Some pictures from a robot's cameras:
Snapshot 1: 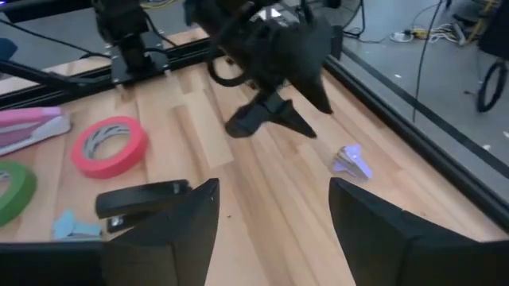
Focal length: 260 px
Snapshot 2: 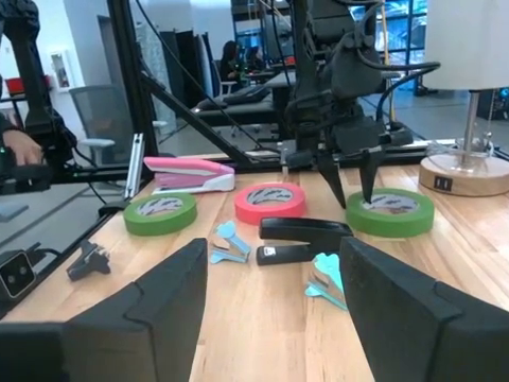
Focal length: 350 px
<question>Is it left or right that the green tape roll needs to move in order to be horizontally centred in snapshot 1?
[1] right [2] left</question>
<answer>1</answer>
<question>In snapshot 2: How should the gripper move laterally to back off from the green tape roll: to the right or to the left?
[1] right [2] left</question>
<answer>2</answer>
